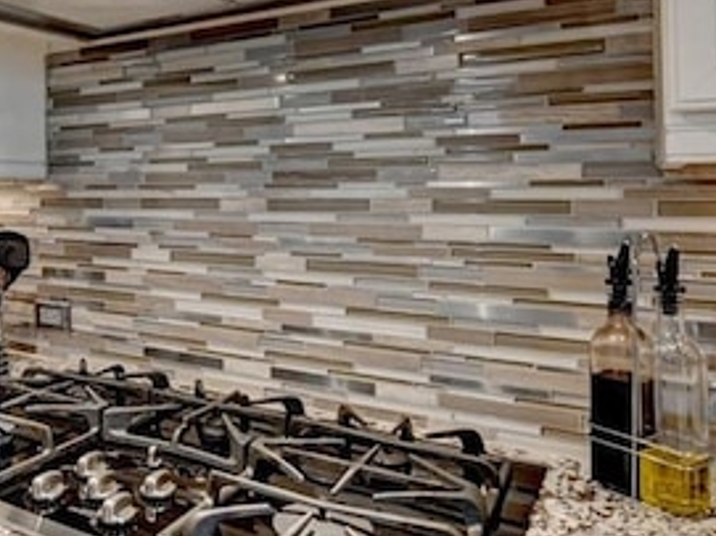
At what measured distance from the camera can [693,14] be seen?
841 millimetres

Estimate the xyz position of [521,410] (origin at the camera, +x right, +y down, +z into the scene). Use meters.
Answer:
(0.24, 0.21, 1.31)

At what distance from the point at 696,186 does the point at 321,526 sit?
69cm

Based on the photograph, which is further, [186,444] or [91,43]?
[91,43]

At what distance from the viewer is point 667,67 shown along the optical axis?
2.82 ft

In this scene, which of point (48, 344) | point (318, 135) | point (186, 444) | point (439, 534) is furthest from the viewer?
point (48, 344)

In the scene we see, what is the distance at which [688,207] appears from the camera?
118cm

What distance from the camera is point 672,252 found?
42.6 inches

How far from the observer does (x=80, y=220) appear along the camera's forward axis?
172 cm

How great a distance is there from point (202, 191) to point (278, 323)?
1.01 feet

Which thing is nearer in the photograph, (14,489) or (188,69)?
(14,489)

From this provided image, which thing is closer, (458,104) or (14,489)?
(14,489)

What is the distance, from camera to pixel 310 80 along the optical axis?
1418 millimetres

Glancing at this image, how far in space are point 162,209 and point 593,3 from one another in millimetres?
890

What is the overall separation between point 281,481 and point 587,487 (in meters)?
0.41

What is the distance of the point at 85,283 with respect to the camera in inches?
67.9

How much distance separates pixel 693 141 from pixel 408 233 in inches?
21.9

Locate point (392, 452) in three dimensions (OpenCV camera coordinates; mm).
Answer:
(38, 263, 1207)

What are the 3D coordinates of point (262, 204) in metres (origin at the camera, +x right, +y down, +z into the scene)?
(-0.19, -0.12, 1.49)

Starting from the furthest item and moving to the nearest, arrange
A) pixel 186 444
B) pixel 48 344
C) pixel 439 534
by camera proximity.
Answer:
pixel 48 344 > pixel 186 444 > pixel 439 534

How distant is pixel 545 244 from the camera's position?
1.27 meters

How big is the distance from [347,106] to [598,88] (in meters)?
0.40

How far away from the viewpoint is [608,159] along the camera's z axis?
1.22 metres
